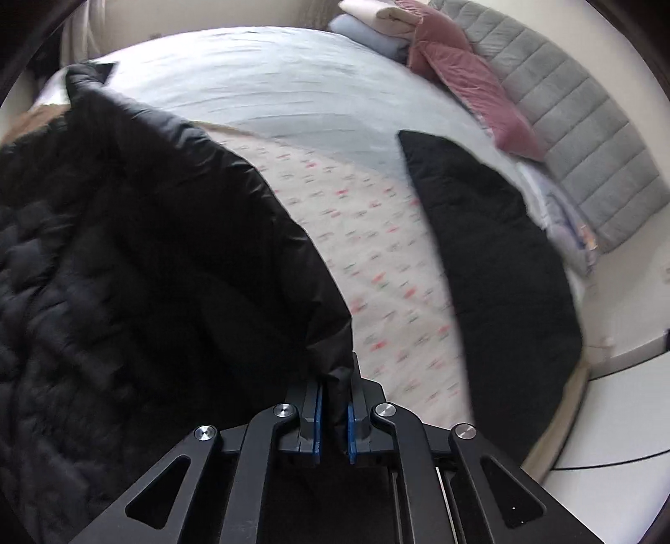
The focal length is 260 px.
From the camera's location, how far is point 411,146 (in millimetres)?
353

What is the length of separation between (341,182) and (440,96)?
84.0 cm

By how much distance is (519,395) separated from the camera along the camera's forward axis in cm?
23.7

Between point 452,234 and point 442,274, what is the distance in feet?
0.182

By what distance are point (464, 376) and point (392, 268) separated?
0.530 ft

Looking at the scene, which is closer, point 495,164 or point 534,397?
point 534,397

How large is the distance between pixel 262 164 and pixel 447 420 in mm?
389

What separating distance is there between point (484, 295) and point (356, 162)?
0.266 m

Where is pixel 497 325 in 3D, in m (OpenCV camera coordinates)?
(0.196, 0.045, 0.265)

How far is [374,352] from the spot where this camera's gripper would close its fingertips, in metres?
0.131

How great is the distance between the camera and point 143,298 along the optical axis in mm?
161

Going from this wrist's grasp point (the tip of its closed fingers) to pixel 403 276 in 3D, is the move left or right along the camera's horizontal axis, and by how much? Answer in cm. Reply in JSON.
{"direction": "right", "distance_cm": 8.1}

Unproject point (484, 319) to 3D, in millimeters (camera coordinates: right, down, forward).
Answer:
(179, 37, 271)

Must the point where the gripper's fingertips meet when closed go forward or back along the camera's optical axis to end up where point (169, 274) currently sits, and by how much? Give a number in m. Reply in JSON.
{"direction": "forward", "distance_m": 0.038}

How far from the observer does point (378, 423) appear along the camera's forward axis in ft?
0.257

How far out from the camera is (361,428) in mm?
78

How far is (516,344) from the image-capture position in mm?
255

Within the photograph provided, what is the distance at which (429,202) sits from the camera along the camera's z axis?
0.326 meters

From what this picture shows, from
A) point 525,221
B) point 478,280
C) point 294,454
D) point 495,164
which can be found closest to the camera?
point 294,454

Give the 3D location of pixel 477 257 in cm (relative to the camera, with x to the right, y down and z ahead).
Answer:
(18.3, -4.1, 29.6)

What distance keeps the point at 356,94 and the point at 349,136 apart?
9.09 inches

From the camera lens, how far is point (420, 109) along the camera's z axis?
1.905 ft

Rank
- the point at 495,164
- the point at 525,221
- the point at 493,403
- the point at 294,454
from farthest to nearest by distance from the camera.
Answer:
1. the point at 495,164
2. the point at 525,221
3. the point at 493,403
4. the point at 294,454

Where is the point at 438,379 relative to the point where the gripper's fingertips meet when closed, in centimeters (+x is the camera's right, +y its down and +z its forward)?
(11.5, 6.6, 13.3)

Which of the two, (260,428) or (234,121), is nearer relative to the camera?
(260,428)

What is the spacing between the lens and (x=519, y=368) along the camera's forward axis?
24.7 cm

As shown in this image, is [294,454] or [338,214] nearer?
[294,454]
